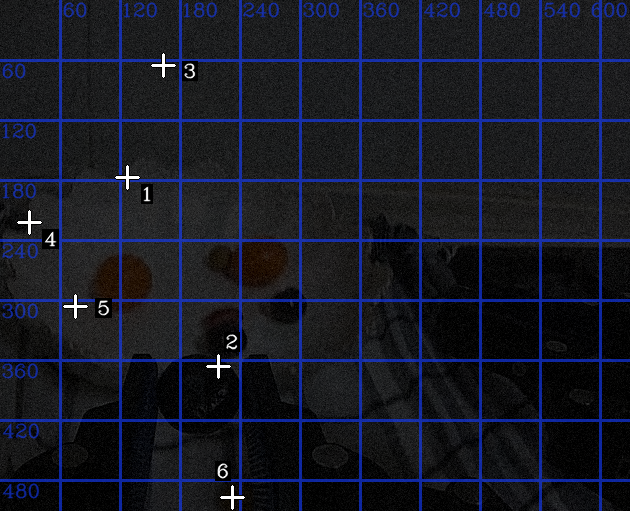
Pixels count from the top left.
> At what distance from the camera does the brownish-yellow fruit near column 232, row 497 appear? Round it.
Approximately 22 centimetres.
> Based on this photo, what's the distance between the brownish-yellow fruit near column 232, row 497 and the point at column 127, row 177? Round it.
My estimate is 31 centimetres.
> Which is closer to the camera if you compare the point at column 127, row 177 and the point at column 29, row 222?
The nearer one is the point at column 29, row 222.
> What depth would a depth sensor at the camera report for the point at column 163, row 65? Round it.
Roughly 40 centimetres from the viewpoint.
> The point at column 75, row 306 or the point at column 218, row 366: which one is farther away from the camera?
The point at column 75, row 306 lies farther out.
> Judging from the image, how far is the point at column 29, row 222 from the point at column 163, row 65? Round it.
Straight line: 20 centimetres.
